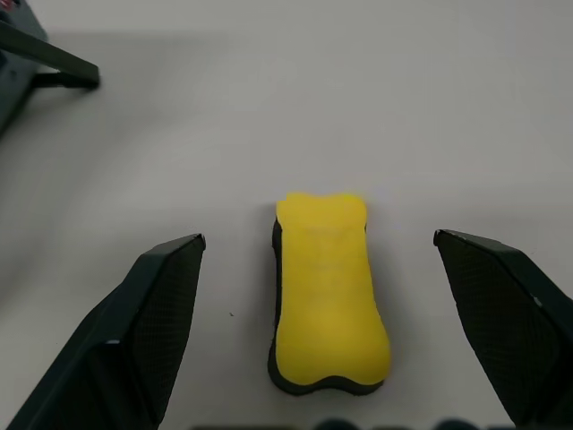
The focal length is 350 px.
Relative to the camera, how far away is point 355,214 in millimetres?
137

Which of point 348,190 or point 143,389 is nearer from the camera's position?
point 143,389

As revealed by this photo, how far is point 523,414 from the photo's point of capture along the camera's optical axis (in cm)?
6.7

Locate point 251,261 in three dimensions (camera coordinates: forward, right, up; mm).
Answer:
(143, -12, -19)

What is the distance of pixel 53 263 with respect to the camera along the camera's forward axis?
0.138 m

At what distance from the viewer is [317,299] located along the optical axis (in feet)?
0.388

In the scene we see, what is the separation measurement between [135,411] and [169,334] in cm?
1.5

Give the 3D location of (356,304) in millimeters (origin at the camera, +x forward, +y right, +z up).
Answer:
(119, 25, -30)

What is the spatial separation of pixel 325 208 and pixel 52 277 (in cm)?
10.9

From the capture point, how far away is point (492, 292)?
0.251 feet

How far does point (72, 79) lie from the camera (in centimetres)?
18.9

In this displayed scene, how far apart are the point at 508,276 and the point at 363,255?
0.198ft

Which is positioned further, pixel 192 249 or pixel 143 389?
pixel 192 249

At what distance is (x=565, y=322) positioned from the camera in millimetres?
60

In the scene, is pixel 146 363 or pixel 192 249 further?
pixel 192 249

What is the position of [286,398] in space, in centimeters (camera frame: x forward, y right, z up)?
(11.9, 0.1, -6.2)

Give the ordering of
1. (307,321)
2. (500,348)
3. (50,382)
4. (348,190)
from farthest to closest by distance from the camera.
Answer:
(348,190) > (307,321) > (500,348) > (50,382)

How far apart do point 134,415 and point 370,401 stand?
0.083 metres

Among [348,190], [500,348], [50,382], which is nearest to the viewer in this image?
[50,382]

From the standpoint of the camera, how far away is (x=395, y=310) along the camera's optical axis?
0.133 m

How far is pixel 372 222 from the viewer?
152mm

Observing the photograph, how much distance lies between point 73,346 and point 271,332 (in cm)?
8.2

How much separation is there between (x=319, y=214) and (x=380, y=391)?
0.065m
